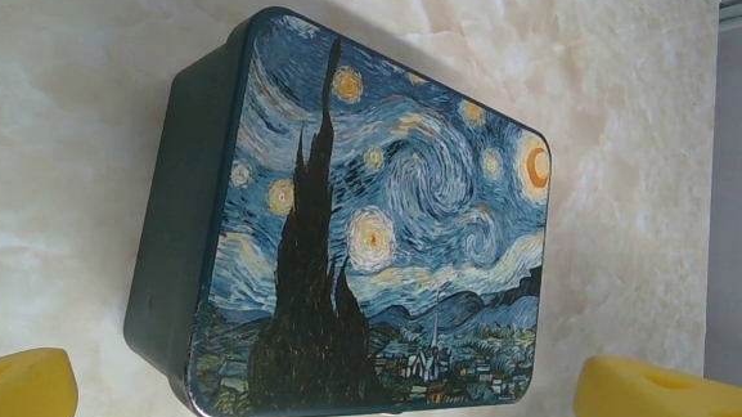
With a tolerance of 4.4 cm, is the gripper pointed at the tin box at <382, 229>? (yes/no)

yes

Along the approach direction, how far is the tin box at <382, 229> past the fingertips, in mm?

about 90 mm

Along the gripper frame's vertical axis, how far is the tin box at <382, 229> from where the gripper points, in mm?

down 21 mm

